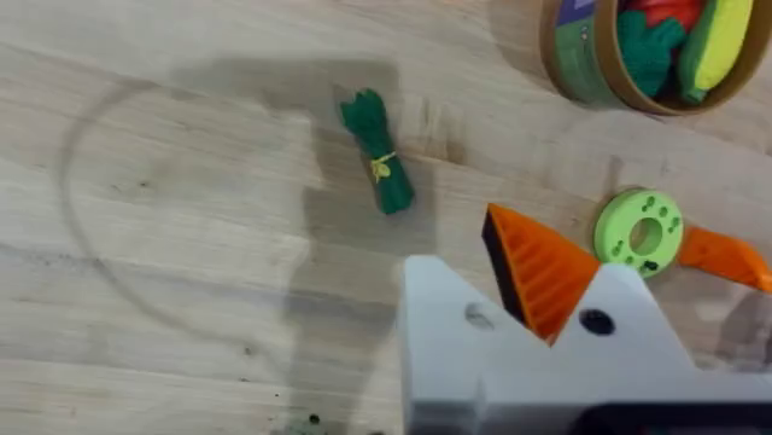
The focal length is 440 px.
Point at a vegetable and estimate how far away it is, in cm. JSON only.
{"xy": [717, 38], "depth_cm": 33.5}
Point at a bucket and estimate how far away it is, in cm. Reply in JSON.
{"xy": [588, 74], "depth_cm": 34.4}
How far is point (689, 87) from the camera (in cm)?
33.7
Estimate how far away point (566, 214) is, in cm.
43.3
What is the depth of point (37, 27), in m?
0.315
